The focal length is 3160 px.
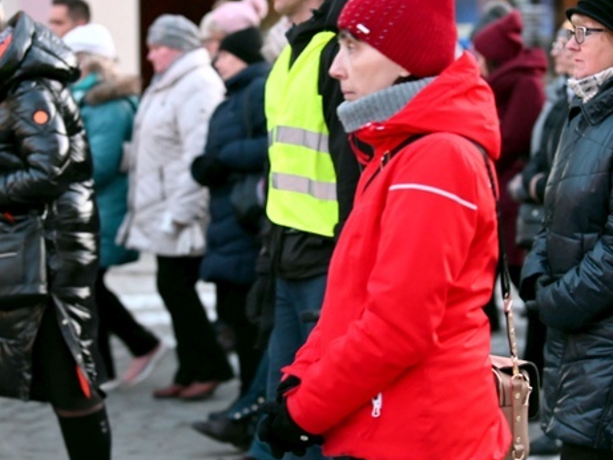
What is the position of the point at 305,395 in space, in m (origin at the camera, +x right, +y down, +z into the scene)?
(0.00, 0.35, 6.73)

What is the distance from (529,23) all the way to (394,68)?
3161 centimetres

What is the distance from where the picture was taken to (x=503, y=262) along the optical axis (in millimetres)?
7631

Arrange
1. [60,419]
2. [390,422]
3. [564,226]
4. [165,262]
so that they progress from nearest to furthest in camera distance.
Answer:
[390,422], [564,226], [60,419], [165,262]

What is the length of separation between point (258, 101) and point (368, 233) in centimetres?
780

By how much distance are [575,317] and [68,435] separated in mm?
2640

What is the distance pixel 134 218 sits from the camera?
16.4 metres

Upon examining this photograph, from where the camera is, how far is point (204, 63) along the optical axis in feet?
54.3

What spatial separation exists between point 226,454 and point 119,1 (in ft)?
67.8

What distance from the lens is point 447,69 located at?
701 cm

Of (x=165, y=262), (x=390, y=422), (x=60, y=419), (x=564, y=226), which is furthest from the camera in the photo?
(x=165, y=262)

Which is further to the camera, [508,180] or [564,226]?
[508,180]

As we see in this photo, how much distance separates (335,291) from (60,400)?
3873 millimetres

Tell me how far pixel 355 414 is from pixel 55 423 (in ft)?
27.5

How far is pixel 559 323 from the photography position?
8815 millimetres

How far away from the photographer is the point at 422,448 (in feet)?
22.0

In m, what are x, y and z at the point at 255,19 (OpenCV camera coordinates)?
(-0.29, -1.23, 18.43)

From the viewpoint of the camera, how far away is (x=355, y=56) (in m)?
7.08

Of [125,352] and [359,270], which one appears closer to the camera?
[359,270]

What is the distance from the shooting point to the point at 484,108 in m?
7.02

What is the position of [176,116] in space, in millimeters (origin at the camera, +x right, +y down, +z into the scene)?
(-668, -582, 16204)

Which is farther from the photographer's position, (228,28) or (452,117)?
(228,28)

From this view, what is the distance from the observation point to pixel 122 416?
1543 cm
